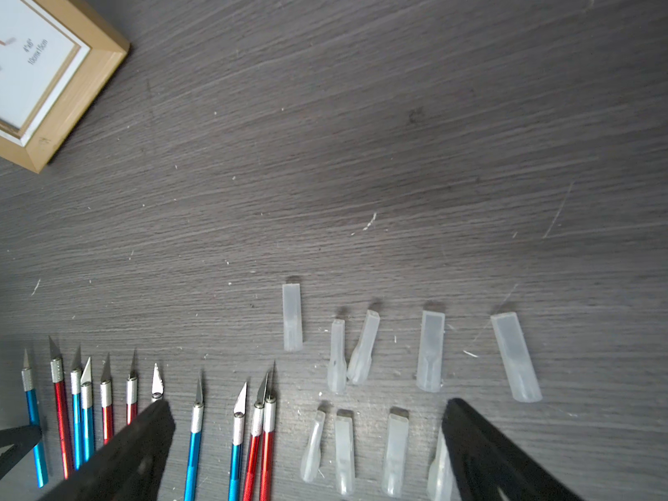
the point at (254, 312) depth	20 cm
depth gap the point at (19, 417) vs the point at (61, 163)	5 cm
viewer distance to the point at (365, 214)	18 cm
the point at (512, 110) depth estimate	15 cm
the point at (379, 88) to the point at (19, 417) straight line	49 cm
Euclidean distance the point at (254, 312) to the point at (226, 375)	6 cm
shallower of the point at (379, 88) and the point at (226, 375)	the point at (379, 88)
